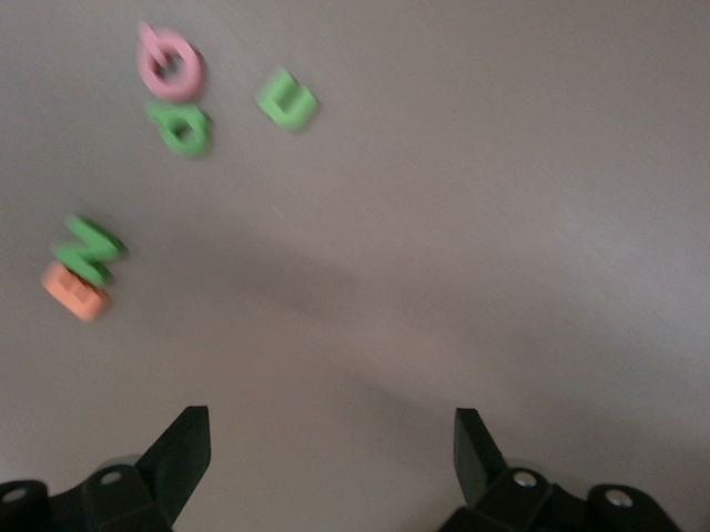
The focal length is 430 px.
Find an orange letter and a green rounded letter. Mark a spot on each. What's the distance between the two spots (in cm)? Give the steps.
Orange letter: at (77, 290), depth: about 26.0 cm
Green rounded letter: at (183, 126), depth: about 23.9 cm
Gap across the image: about 11.9 cm
Depth gap = 26.0 - 23.9 = 2.1 cm
Total distance = sqrt(gap across the image^2 + depth gap^2) = sqrt(11.9^2 + 2.1^2) = 12.1 cm
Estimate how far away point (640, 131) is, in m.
0.223
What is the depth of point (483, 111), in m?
0.227
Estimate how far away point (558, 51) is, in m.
0.219
